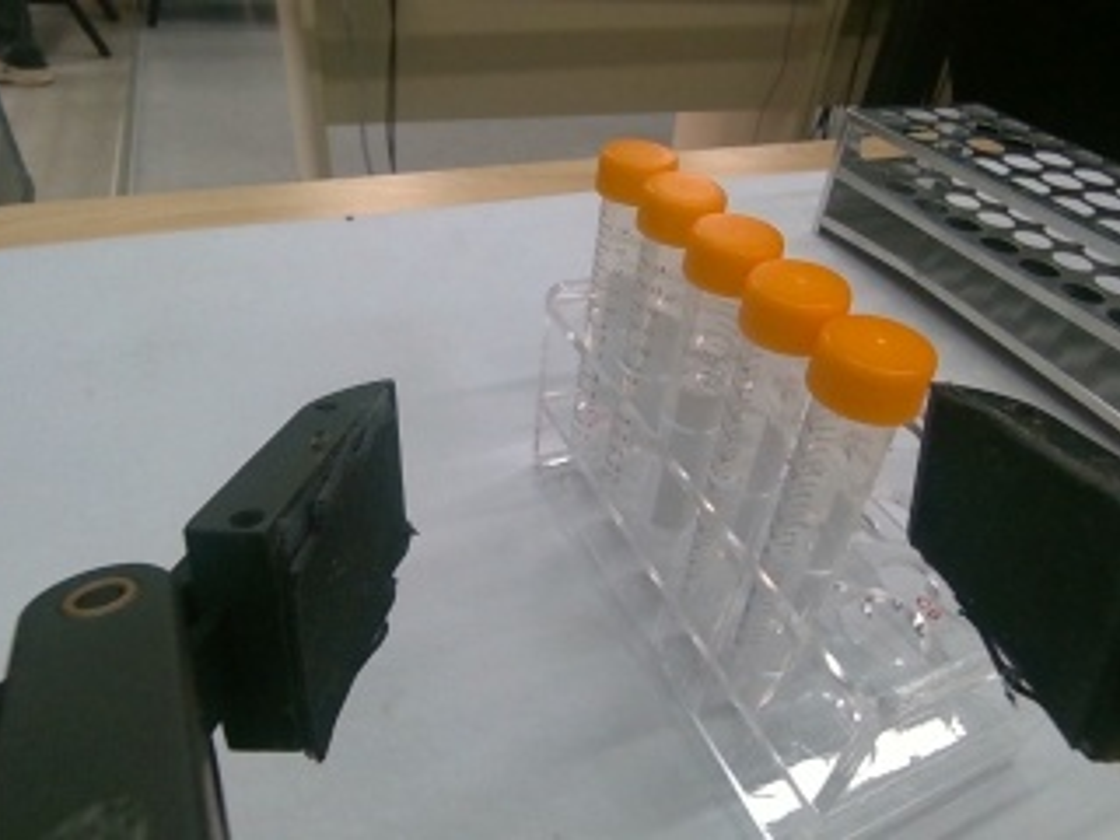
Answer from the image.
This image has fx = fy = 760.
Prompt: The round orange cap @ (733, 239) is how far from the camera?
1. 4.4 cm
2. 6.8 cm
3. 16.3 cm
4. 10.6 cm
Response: 3. 16.3 cm

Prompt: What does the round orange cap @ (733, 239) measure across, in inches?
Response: 0.6 in

